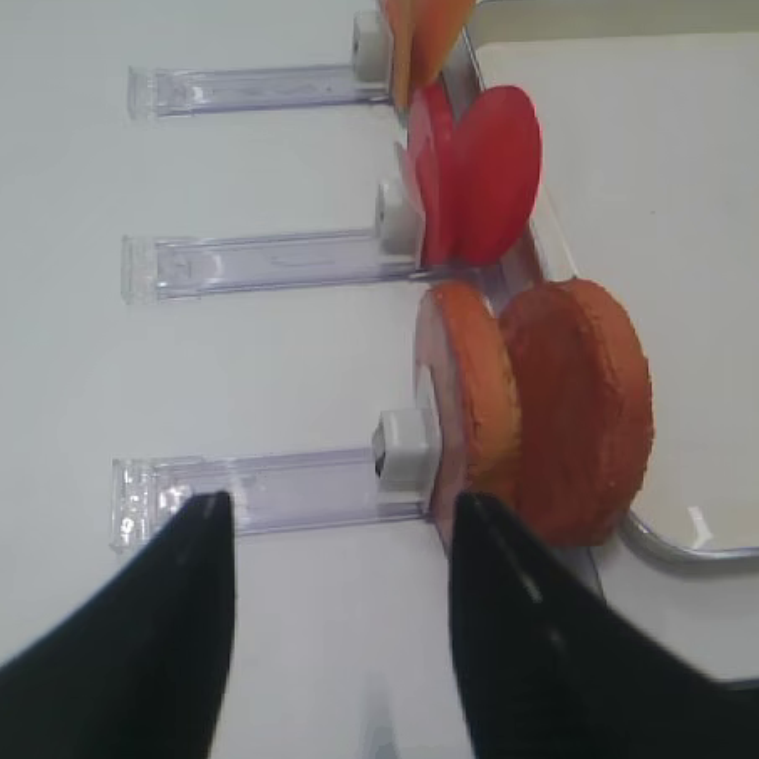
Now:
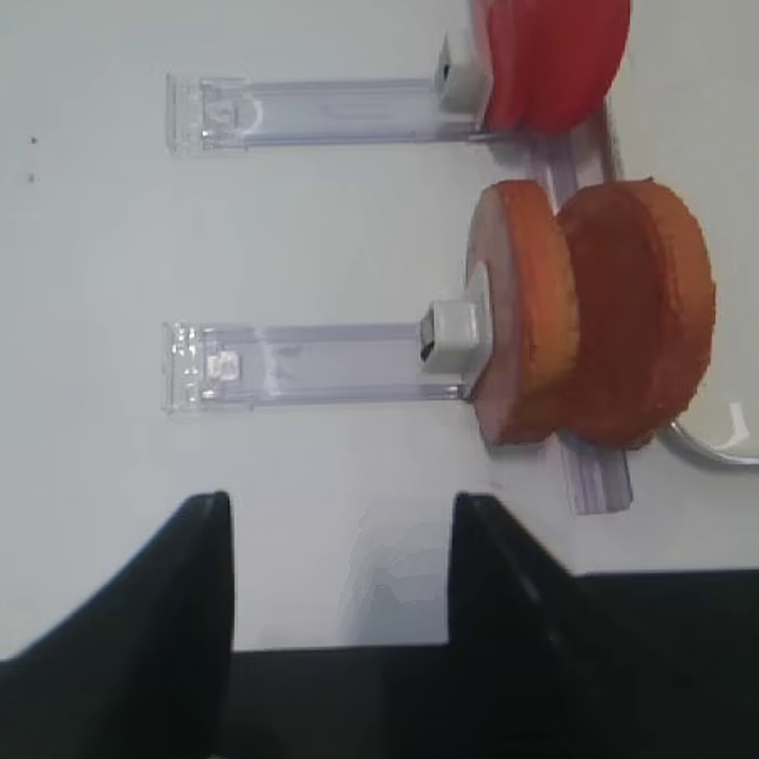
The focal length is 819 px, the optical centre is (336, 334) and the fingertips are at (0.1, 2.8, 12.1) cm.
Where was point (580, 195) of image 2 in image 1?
[513, 301]
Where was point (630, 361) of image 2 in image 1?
[578, 445]
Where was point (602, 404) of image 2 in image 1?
[558, 496]
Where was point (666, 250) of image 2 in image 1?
[595, 329]
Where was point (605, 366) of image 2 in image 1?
[556, 455]
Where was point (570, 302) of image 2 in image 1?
[508, 380]
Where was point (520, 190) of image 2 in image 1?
[452, 287]
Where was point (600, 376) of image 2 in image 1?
[552, 468]
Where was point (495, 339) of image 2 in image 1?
[443, 439]
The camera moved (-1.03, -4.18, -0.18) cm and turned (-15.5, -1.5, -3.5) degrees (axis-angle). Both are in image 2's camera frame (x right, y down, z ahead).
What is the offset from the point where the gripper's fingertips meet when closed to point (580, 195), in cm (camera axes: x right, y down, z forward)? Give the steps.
Same point in image 1: (513, 301)
Lens distortion: small
Corrected for the turn = (513, 301) rotated by (15.5, 1.5, 3.5) degrees = (554, 83)
Parallax in y = 83 - 195 = -112 px
Pixels from centre = 83 - 334 = -251 px
Depth = (focal length × move down - pixels from centre × move ahead) / parallax = (819 × (-4.18) - (-251) × (-0.18)) / (-112) = (-3423.42 - 45.18) / (-112) = -3468.6 / (-112) = 31.0 cm
Right of the camera = (x - centre x) × depth / focal length = (580 - 336) × 31.0 / 819 = 9.2 cm
Down from the camera = (y - centre y) × depth / focal length = (195 - 334) × 31.0 / 819 = -5.3 cm
From the fingertips = (right, down, depth) - fingertips = (9.2, -5.3, 31.0) - (0.1, 2.8, 12.1) = (9.1, -8.1, 18.9) cm
Would the fingertips close on that exact spot? no
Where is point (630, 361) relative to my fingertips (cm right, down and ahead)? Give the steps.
Same point in image 1: (578, 445)
Lens distortion: small
Corrected for the turn = (578, 445) rotated by (15.5, 1.5, 3.5) degrees = (601, 238)
Parallax in y = 238 - 361 = -123 px
Pixels from centre = 238 - 334 = -96 px
Depth = (focal length × move down - pixels from centre × move ahead) / parallax = (819 × (-4.18) - (-96) × (-0.18)) / (-123) = (-3423.42 - 17.28) / (-123) = -3440.7 / (-123) = 28.0 cm
Right of the camera = (x - centre x) × depth / focal length = (630 - 336) × 28.0 / 819 = 10.1 cm
Down from the camera = (y - centre y) × depth / focal length = (361 - 334) × 28.0 / 819 = 0.9 cm
From the fingertips = (right, down, depth) - fingertips = (10.1, 0.9, 28.0) - (0.1, 2.8, 12.1) = (10.0, -1.9, 15.9) cm
Would the fingertips close on that exact spot? no
